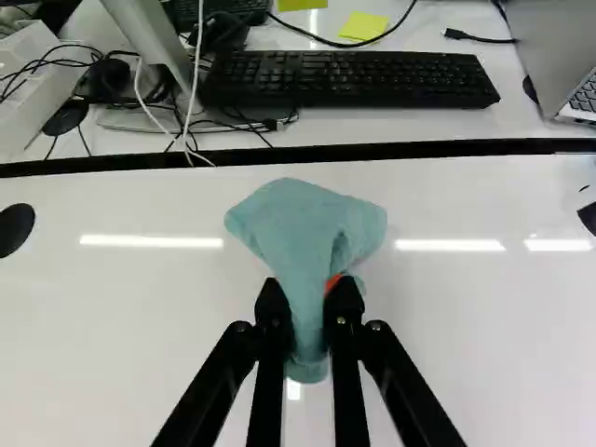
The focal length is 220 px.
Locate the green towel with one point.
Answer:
(300, 222)

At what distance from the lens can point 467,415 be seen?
0.661 feet

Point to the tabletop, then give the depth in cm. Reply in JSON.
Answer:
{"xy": [130, 326], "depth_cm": 24.9}

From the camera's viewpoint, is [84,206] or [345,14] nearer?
[84,206]

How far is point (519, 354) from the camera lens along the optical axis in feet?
0.715

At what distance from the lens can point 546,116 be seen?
31.2 centimetres

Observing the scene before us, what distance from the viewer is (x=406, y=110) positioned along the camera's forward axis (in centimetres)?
34.2

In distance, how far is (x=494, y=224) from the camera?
0.888 ft

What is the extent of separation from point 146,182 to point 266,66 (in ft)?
0.861

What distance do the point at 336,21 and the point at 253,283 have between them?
0.527 meters

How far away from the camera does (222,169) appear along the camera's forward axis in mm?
327

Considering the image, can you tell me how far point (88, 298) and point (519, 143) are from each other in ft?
2.000

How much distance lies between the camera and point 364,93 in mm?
319

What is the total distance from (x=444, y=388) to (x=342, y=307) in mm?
174

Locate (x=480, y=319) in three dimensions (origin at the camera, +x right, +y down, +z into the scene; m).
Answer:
(0.183, 0.092, 0.232)

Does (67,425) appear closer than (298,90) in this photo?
Yes

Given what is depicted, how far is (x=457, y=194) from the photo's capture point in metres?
0.289

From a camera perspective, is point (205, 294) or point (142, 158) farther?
point (142, 158)

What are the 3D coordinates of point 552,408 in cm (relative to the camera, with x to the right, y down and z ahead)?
(23.4, 16.7, 19.8)
